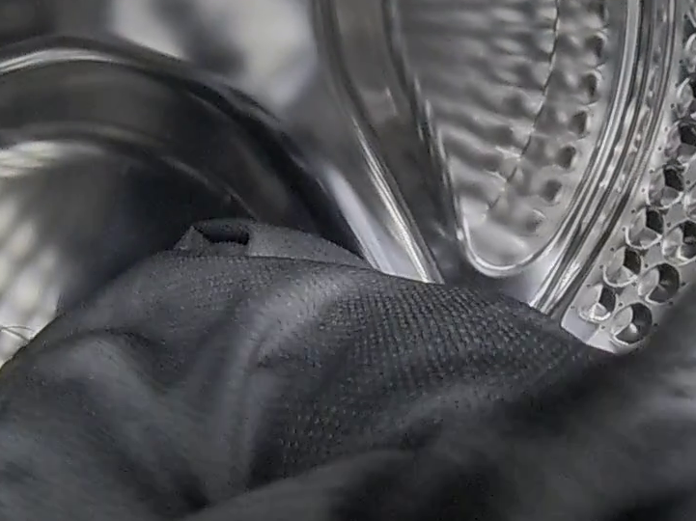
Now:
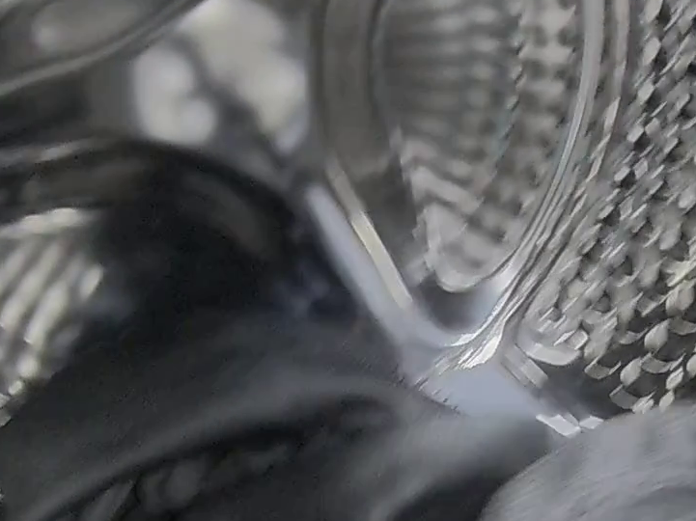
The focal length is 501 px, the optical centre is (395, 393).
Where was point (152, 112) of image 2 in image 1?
[128, 14]
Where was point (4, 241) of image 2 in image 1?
out of view
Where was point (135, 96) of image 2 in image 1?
out of view
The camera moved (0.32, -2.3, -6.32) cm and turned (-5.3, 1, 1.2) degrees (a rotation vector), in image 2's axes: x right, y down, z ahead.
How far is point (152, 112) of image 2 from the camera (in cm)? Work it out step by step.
Match in image 1: (128, 14)
Lens distortion: too large to triangulate
Depth ≈ 20.2 cm
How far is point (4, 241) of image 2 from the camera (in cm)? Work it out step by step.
Match in image 1: out of view, so can't triangulate
Depth ≈ 22.0 cm
